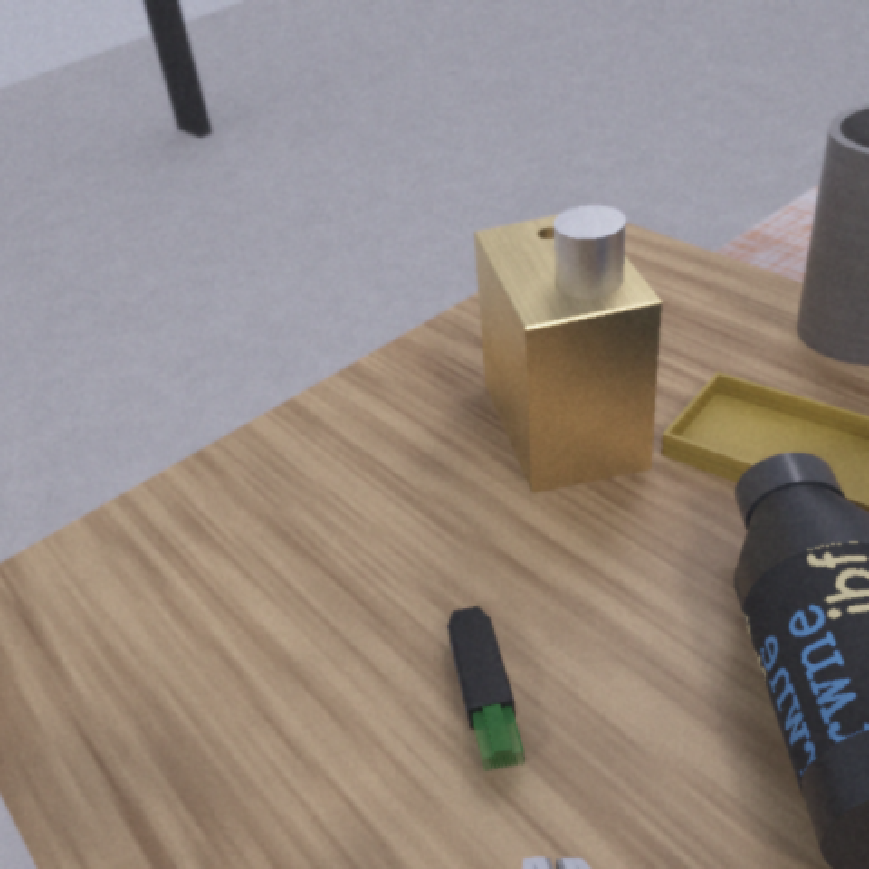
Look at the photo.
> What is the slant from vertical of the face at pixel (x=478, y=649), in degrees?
90 deg
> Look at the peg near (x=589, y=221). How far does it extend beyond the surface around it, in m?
0.022 m
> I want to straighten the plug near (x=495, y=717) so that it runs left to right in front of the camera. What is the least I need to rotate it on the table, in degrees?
80 deg
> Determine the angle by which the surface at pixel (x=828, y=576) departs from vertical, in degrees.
71 deg
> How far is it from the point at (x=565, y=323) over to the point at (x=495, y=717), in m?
0.126 m
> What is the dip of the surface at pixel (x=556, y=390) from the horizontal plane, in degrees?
90 deg
